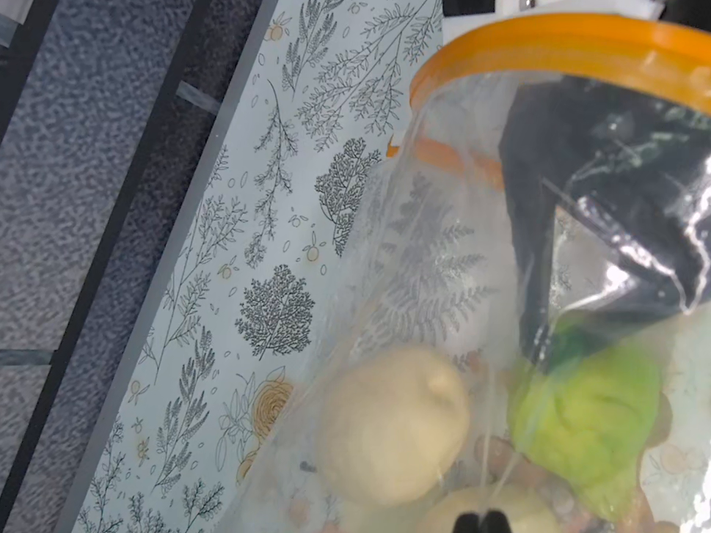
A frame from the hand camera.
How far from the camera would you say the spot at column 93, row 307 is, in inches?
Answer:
16.9 in
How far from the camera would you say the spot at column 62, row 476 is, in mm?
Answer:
462 mm
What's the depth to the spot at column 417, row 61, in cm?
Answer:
32.4 cm
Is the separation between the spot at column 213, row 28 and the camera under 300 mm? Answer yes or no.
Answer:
no
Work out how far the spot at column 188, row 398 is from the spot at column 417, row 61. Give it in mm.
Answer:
270 mm
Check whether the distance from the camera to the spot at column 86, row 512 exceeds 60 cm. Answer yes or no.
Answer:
no
